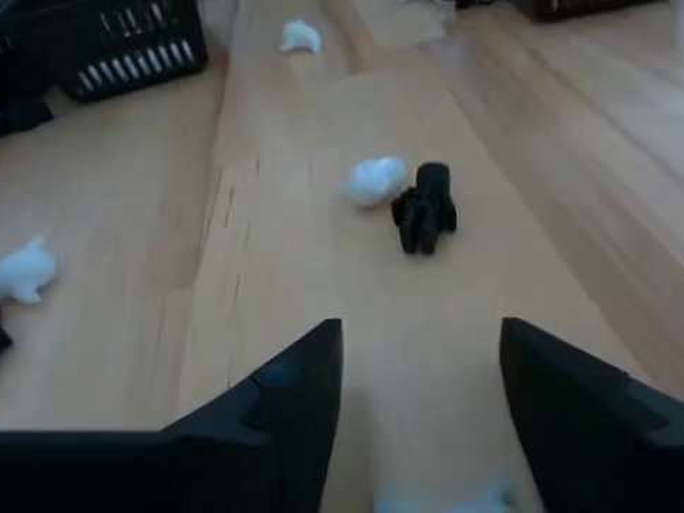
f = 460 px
distance camera pixel x=478, y=439
a) 15.3 cm
b) 10.0 cm
b
Can you tell me whether pixel x=489, y=205 or pixel x=640, y=79 is closer to the camera?
a) pixel x=489, y=205
b) pixel x=640, y=79
a
Find out if pixel x=215, y=285 is farther than 7 cm from the camera
a) Yes
b) No
a
Which is nearer in depth, pixel x=302, y=107 or pixel x=292, y=200?
a) pixel x=302, y=107
b) pixel x=292, y=200
b
